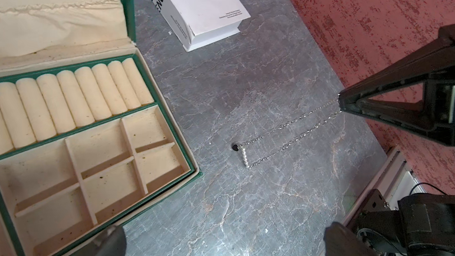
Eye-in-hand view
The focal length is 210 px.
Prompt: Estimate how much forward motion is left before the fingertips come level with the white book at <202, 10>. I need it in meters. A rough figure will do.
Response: About 0.35 m.

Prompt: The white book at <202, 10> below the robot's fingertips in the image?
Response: No.

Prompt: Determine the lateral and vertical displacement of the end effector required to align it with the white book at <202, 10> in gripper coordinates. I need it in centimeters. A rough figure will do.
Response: Left: 4 cm, up: 8 cm.

